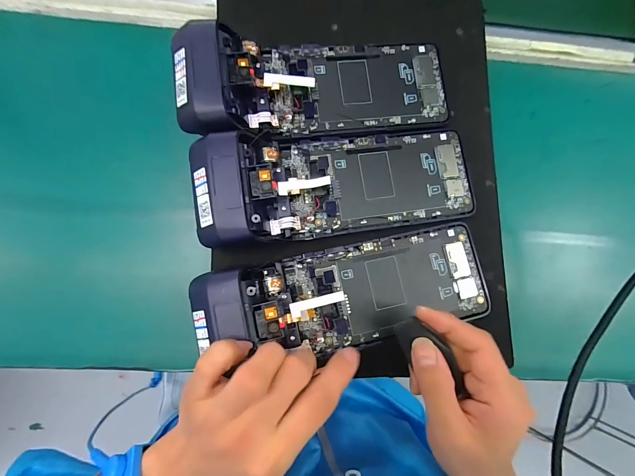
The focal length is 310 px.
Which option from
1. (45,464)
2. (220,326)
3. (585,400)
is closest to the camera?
(220,326)

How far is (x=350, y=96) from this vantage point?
0.263m

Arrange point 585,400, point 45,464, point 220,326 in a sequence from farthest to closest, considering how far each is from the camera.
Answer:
1. point 585,400
2. point 45,464
3. point 220,326

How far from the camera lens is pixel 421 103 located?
268mm

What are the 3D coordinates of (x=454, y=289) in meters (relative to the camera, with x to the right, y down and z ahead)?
(0.113, 0.042, 0.250)

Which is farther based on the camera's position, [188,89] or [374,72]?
[374,72]

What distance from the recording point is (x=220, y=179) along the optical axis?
0.204 m

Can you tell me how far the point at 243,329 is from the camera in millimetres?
195

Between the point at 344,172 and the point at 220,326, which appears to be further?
the point at 344,172

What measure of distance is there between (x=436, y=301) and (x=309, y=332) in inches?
4.18

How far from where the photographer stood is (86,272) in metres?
0.573

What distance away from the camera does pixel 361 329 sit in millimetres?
240

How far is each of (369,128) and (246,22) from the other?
0.158 meters

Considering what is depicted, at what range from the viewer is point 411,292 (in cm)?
24.7

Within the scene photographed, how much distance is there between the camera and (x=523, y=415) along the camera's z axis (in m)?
0.179

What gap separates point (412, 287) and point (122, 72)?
0.530m

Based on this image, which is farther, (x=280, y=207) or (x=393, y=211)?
(x=393, y=211)

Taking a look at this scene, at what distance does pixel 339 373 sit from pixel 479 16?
0.345 metres

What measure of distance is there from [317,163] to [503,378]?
0.193 meters

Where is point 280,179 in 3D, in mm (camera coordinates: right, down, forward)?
(-28, -44, 231)

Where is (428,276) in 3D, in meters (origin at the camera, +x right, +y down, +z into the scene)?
(0.091, 0.031, 0.250)

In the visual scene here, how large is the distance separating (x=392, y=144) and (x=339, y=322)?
0.511 ft

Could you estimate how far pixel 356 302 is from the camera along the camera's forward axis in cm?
24.2
